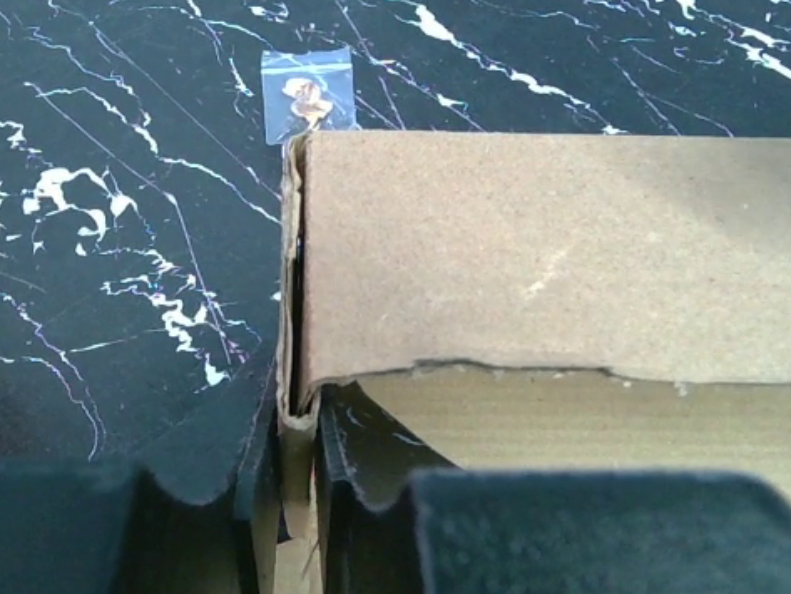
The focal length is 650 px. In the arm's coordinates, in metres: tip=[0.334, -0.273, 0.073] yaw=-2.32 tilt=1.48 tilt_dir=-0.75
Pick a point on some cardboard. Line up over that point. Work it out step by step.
Cardboard: pixel (554, 302)
Going straight down, the gripper lands at: (296, 360)
Offset right in the picture ~ 0.035 m
Offset up in the picture ~ -0.020 m, ignoring height (the point only appears above the landing spot because of the viewpoint)
Picture right, in the arm's axes = (cos(yaw), sin(yaw)) = (cos(-2.32), sin(-2.32)) = (-0.681, -0.732)
Picture up, in the arm's axes = (-sin(yaw), cos(yaw)) = (0.732, -0.681)
Move = offset right * picture right + offset up * picture up = 0.035 * (-0.681, -0.732) + (-0.020) * (0.732, -0.681) = (-0.038, -0.012) m
Goal = tip + move = (0.334, -0.273) + (-0.038, -0.012) = (0.296, -0.285) m
Distance to move = sqrt((-0.038)**2 + (-0.012)**2) = 0.040 m
Lined up already (within 0.02 m)? 0.040 >= 0.02, so no
